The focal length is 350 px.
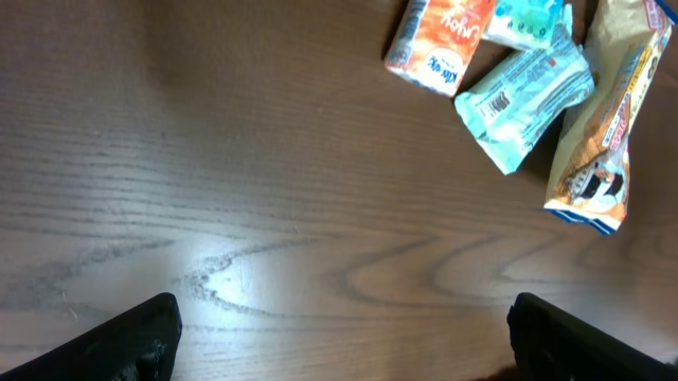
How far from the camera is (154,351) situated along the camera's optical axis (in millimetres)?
83

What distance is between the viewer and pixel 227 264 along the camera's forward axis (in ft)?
0.817

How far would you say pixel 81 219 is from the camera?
0.203 meters

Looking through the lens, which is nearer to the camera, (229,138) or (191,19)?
(191,19)

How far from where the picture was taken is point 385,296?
1.052 ft

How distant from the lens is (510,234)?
1.188ft

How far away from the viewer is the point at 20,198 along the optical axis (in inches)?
7.42

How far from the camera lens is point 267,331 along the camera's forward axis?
28.2 centimetres

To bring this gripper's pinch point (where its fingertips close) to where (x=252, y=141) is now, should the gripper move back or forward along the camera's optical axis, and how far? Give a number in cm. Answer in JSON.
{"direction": "forward", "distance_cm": 13.2}

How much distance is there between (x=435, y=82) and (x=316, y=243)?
14.8cm

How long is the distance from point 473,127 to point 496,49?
0.068 m

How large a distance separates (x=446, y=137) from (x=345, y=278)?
0.483 feet

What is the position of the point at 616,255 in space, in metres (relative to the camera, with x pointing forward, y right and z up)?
(0.464, 0.375, -0.088)

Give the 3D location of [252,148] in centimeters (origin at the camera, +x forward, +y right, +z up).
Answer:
(22.9, -5.9, 2.9)

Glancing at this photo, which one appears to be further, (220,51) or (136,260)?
(136,260)

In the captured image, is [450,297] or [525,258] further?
[525,258]

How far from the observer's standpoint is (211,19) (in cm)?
19.6

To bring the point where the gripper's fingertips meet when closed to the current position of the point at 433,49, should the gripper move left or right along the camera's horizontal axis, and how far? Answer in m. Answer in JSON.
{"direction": "right", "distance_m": 0.060}

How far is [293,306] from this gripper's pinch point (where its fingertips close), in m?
0.202

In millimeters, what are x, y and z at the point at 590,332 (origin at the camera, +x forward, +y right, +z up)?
(68, 50, -28)

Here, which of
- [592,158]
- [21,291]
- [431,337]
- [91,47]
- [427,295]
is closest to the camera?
[91,47]

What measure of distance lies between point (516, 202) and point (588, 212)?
0.064 metres

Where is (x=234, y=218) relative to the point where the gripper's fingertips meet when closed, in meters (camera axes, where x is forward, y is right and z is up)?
(0.145, -0.074, 0.015)

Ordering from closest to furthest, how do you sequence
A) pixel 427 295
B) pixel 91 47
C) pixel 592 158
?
pixel 91 47
pixel 592 158
pixel 427 295

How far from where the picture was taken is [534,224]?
37.3cm

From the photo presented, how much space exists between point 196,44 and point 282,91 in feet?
0.184

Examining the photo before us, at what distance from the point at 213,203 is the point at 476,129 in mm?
207
